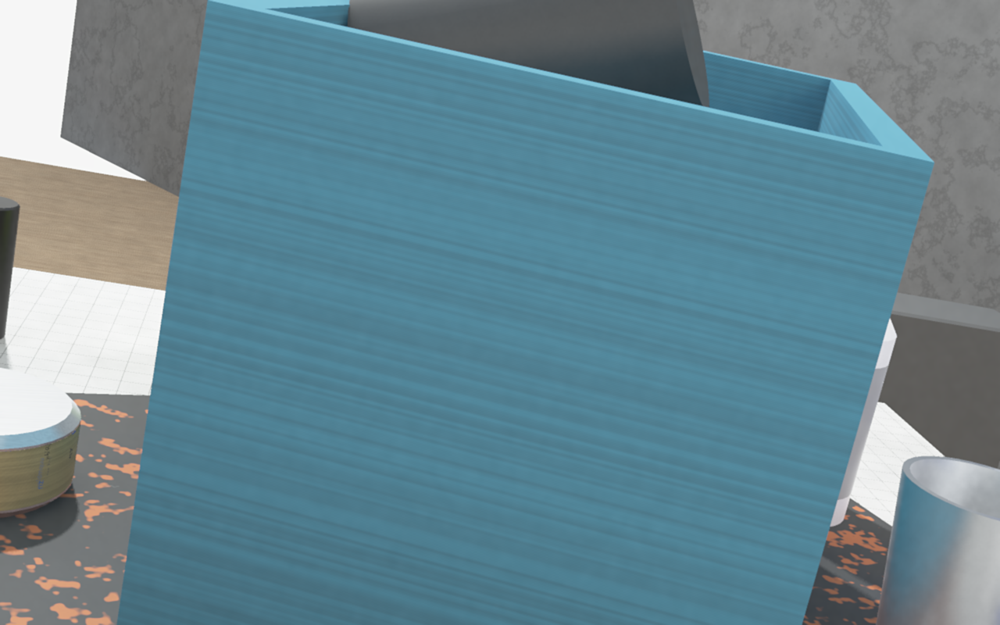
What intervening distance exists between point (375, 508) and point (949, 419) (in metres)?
1.70

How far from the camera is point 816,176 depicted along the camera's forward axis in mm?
369

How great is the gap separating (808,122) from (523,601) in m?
0.32

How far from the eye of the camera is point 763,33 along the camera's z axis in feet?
10.29

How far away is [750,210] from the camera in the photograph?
0.37m

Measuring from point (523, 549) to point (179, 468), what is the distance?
0.11 m

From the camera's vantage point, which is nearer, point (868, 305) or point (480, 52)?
point (868, 305)

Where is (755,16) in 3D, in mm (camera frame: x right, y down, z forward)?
(574, -665, 3149)

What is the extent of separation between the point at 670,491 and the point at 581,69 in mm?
148

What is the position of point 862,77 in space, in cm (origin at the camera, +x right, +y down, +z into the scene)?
(76.7, -49.6, 296.9)

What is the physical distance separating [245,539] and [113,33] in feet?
16.20

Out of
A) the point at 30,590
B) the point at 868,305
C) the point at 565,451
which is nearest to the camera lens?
the point at 868,305

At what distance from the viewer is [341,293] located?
39.9 cm

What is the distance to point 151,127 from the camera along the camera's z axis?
4913 millimetres

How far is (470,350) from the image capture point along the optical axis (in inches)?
15.60

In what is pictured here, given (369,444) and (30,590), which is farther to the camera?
(30,590)

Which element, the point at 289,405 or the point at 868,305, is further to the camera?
the point at 289,405

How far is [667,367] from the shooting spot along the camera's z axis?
1.271ft

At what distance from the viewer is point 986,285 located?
2.80 metres

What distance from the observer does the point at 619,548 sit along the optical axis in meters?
0.40

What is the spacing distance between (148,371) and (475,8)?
0.35 m

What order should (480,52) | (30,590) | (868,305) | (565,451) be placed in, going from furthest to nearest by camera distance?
(30,590) → (480,52) → (565,451) → (868,305)

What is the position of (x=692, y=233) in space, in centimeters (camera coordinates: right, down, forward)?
(5.2, -2.1, 37.8)
